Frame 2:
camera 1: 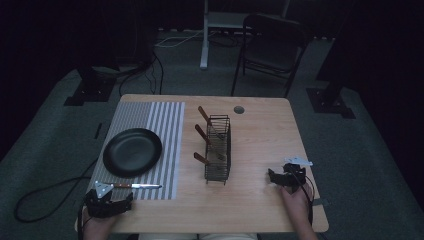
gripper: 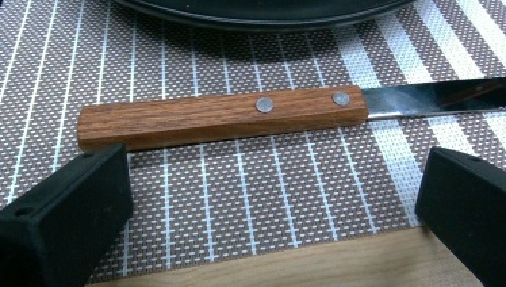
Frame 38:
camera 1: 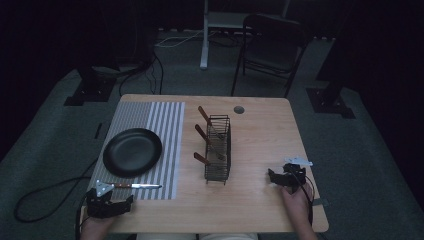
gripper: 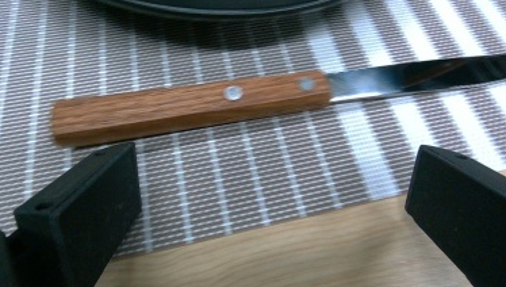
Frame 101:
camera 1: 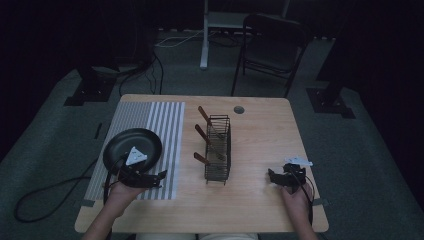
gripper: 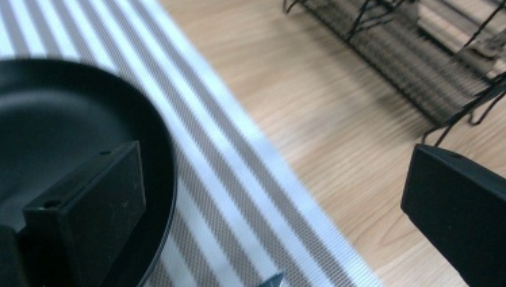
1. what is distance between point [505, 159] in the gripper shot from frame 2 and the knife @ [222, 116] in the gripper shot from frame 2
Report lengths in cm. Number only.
10.2
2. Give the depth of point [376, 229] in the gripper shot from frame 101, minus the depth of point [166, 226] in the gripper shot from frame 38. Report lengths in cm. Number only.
10.3
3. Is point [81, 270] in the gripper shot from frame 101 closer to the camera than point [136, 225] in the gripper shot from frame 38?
Yes
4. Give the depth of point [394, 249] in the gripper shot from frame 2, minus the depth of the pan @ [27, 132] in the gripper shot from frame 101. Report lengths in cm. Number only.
-11.0
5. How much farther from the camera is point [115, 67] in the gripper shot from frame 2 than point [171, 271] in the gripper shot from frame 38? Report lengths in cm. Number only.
3.2
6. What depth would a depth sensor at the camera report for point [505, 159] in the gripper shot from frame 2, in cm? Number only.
10.7
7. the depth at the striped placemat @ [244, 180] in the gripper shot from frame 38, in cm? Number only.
10.4
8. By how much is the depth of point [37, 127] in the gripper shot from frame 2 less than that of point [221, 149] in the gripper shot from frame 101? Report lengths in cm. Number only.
11.1
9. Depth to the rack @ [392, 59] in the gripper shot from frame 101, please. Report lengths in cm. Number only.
28.1
